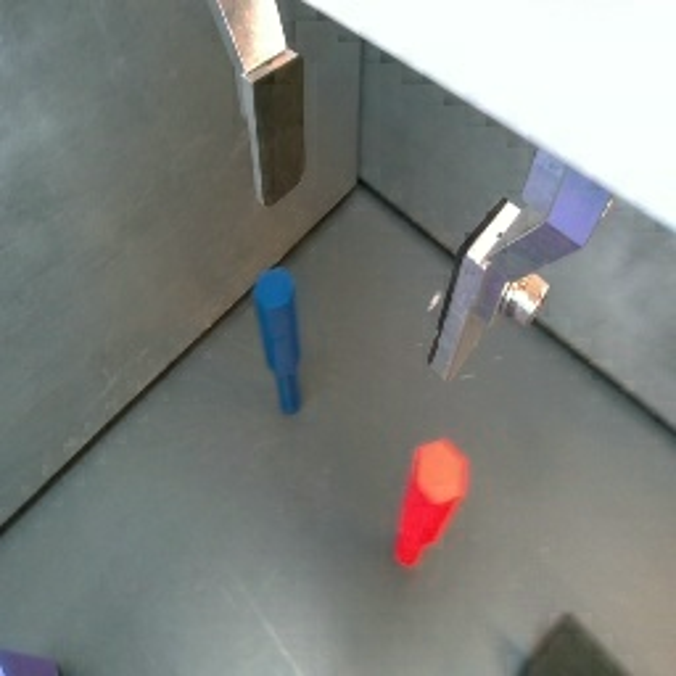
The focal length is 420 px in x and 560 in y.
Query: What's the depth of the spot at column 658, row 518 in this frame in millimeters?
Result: Looks like 267mm.
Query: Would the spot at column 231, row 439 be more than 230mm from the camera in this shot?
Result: Yes.
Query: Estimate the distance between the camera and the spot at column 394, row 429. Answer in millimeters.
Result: Looks like 297mm.
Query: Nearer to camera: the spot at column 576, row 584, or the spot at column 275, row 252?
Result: Pretty sure it's the spot at column 576, row 584.
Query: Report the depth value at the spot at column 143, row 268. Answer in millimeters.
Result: That's 301mm.
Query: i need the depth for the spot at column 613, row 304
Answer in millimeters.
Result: I'd say 301mm.
